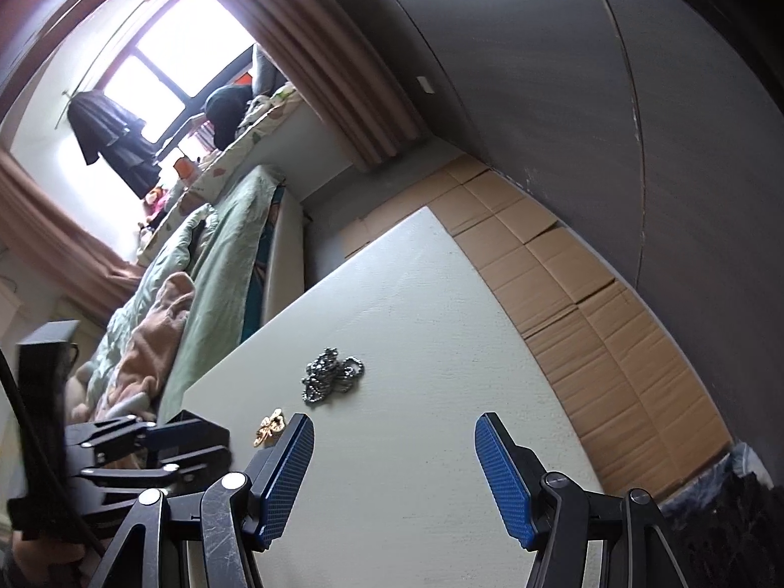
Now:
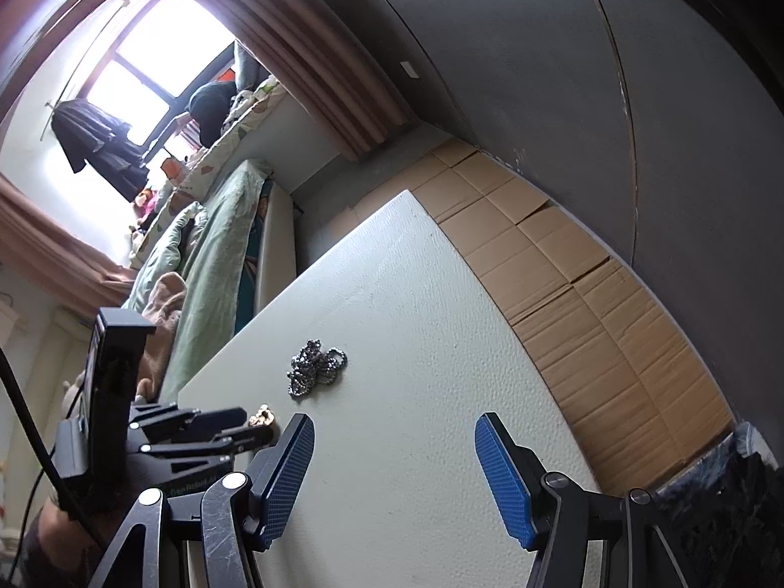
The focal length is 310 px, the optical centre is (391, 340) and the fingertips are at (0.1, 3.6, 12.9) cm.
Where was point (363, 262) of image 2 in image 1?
[384, 274]
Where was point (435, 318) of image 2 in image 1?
[454, 331]
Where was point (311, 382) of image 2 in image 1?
[326, 390]
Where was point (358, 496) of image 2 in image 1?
[369, 501]
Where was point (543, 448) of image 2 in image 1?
[554, 457]
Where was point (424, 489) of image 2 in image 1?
[436, 495]
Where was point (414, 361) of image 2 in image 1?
[432, 372]
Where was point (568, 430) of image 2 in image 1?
[578, 442]
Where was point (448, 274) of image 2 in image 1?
[467, 289]
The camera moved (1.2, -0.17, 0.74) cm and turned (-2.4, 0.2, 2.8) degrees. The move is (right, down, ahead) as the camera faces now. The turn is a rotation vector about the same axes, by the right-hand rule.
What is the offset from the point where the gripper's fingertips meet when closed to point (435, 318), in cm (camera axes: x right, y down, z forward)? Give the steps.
In image 1: (454, 331)
Lens distortion: too large to triangulate
Depth by eye ≈ 19.0 cm
Right of the camera = (x − centre x) × depth ÷ focal length = (435 − 391) × 19.0 ÷ 310 = 2.7 cm
Down from the camera = (y − centre y) × depth ÷ focal length = (318 − 340) × 19.0 ÷ 310 = -1.3 cm
Offset = (right, down, depth) − fingertips = (2.7, -1.3, 19.0) − (0.1, 3.6, 12.9) = (2.6, -4.9, 6.1) cm
Between the fingers? no
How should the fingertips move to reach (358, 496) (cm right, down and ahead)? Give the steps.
In image 1: (369, 501)
Lens distortion: too large to triangulate
Depth by eye ≈ 16.7 cm
Right of the camera ≈ -2.0 cm
Down from the camera ≈ 9.3 cm
Offset = (right, down, depth) − fingertips = (-2.0, 9.3, 16.7) − (0.1, 3.6, 12.9) = (-2.1, 5.7, 3.8) cm
Between the fingers? no
